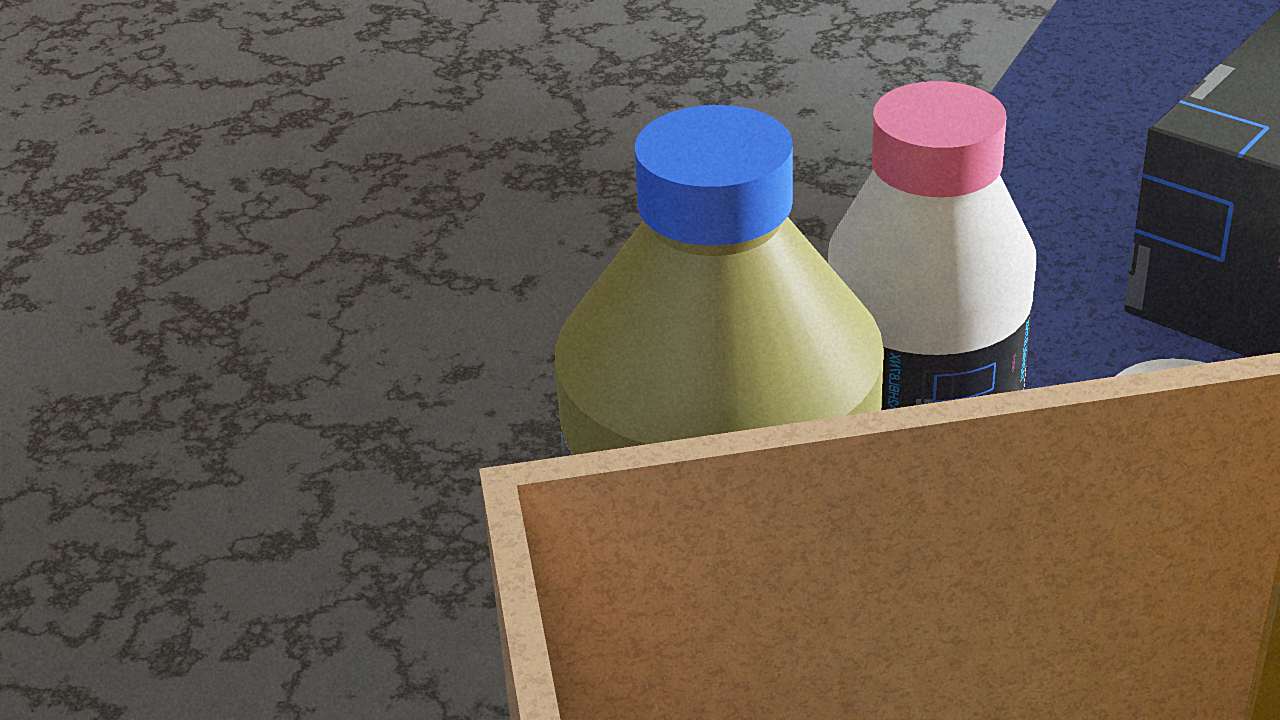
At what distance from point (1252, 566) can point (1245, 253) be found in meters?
0.17

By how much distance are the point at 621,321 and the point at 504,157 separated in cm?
160.6

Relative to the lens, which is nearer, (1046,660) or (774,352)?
(774,352)

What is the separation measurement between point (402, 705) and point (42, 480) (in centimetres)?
41.6

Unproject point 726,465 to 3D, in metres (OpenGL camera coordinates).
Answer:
(0.016, -0.019, -0.353)

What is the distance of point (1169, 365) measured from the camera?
0.52m

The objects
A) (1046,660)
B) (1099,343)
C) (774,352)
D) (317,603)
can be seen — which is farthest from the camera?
(317,603)

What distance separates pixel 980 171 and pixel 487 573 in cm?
107.9

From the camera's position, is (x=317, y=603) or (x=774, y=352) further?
(x=317, y=603)

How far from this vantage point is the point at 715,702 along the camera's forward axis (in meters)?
0.39

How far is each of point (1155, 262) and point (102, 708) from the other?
3.329 feet

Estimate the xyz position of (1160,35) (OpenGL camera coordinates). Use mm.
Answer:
(195, 122, -720)

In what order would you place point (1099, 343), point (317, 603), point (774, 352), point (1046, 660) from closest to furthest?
point (774, 352)
point (1046, 660)
point (1099, 343)
point (317, 603)

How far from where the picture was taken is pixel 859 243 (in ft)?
1.47

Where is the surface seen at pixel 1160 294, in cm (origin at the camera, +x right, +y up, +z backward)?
(15.4, 1.9, -57.0)

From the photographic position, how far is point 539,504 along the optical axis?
0.35 meters

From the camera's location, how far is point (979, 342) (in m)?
0.45

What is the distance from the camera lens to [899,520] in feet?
1.21

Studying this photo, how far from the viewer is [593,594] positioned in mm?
367

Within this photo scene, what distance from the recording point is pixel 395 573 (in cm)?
147.8

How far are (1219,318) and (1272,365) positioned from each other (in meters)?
0.20

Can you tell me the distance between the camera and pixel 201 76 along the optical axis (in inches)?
83.79

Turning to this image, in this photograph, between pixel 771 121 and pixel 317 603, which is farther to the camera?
pixel 317 603
